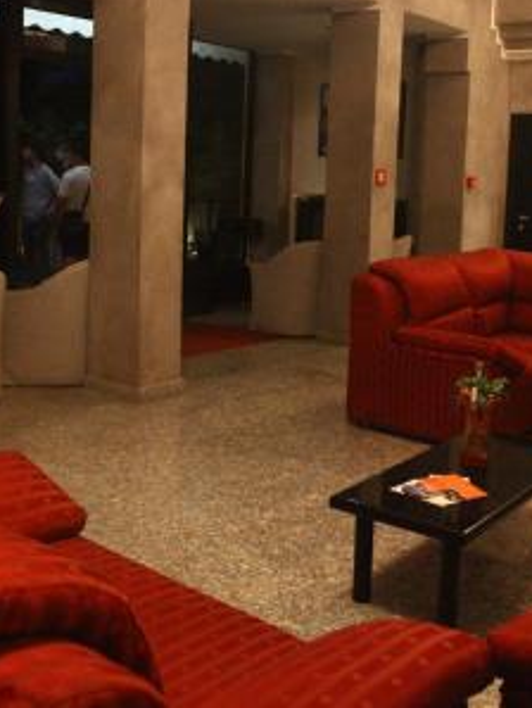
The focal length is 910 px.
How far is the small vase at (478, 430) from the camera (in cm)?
328.9
